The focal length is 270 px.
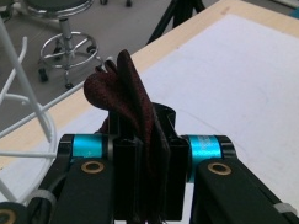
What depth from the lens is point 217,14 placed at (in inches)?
27.38

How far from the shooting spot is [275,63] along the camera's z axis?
540 millimetres

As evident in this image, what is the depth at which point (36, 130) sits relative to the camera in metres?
0.41

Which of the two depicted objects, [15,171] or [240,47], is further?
[240,47]

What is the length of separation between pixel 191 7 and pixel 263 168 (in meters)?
1.33

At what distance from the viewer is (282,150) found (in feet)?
1.34

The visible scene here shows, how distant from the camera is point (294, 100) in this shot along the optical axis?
476mm

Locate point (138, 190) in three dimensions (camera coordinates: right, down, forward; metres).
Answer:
(-0.004, 0.026, 0.088)

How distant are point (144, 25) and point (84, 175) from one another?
1.88m

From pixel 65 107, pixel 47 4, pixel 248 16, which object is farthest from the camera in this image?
pixel 47 4

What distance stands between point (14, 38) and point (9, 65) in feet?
0.98

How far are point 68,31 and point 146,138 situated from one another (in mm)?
1360

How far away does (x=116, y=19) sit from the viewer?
189.2cm

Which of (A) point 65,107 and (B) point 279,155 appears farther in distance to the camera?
(A) point 65,107

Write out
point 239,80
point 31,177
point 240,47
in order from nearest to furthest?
point 31,177 → point 239,80 → point 240,47

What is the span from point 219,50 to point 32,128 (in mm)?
391

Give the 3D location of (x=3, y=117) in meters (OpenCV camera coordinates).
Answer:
(-0.749, 0.029, 1.279)

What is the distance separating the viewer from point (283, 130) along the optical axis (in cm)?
43.3

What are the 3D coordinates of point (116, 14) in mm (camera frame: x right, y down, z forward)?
(-246, -714, 1933)

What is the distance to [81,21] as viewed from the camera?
1862mm

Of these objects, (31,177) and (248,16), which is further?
(248,16)

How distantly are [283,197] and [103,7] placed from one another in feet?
6.34

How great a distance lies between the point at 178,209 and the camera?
8.8 cm
